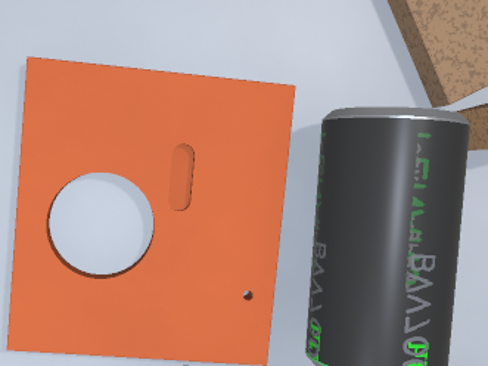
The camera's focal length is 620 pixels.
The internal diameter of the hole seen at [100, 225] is 52 millimeters.
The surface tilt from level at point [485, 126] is 90 deg.
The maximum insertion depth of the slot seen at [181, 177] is 6 millimeters.
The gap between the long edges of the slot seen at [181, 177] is 11 millimeters.
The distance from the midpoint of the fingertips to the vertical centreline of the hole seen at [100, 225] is 40 millimeters.
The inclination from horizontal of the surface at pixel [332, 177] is 72 deg.
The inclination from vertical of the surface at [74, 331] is 90 deg.
